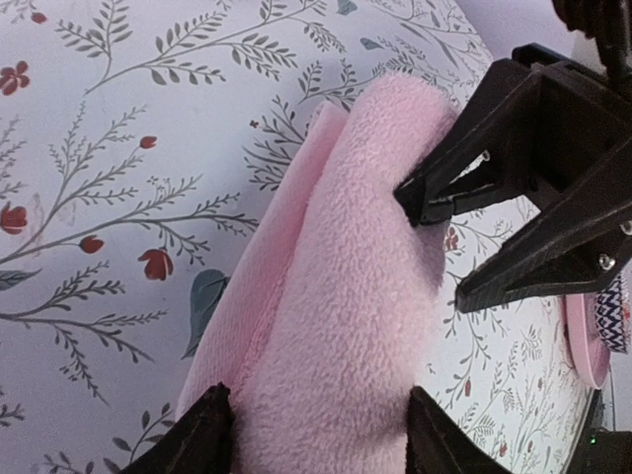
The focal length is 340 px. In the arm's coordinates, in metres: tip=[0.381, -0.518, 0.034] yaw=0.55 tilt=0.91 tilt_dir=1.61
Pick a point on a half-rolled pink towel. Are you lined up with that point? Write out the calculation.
Half-rolled pink towel: pixel (345, 326)
Where the gripper would land if lowered vertically: (314, 402)
Gap right in the picture: about -0.003 m
Gap up in the picture: about 0.023 m
Picture right, in the arm's axes = (cos(yaw), sin(yaw)) = (cos(0.55), sin(0.55)) = (0.853, 0.523)
Picture up, in the arm's axes = (-sin(yaw), cos(yaw)) = (-0.523, 0.853)
Move = gap right * picture right + gap up * picture up = -0.003 * (0.853, 0.523) + 0.023 * (-0.523, 0.853) = (-0.015, 0.018) m
Goal = tip + move = (0.381, -0.518) + (-0.015, 0.018) = (0.366, -0.500) m
Length of the move = sqrt((-0.015)^2 + 0.018^2) = 0.023 m
Lined up (within 0.02 m)? 0.023 >= 0.02, so no
